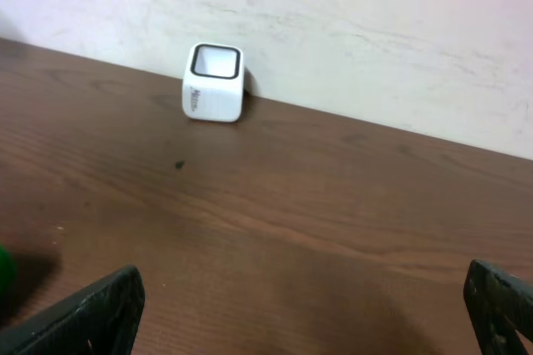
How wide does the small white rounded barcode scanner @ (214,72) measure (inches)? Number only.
3.4
